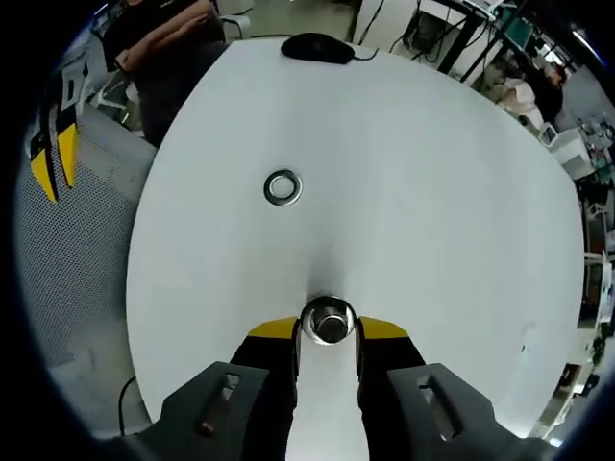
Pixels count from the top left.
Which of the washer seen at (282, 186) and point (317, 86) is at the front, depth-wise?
the washer seen at (282, 186)
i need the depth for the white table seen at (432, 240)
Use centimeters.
19.2cm
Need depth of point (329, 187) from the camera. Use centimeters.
19.3cm
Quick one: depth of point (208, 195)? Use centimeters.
18.4cm
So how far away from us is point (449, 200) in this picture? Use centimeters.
20.3cm
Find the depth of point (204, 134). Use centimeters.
19.7cm
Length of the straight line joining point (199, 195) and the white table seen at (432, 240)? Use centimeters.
24.9cm
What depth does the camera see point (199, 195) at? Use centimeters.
18.3cm
